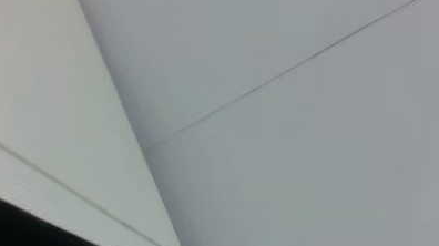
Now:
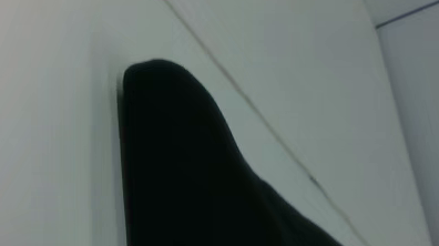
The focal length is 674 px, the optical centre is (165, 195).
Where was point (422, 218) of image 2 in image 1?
[127, 124]
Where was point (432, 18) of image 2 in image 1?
out of view
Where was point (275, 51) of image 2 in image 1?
out of view
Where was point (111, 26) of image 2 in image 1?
out of view
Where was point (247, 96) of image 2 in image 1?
out of view
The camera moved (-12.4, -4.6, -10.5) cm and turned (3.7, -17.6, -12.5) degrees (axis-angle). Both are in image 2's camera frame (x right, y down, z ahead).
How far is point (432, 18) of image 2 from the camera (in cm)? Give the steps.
In image 1: out of view, so can't triangulate
Depth by eye ≈ 103.6 cm
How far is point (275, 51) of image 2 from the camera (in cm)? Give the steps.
In image 1: out of view, so can't triangulate
Depth by eye ≈ 50.2 cm
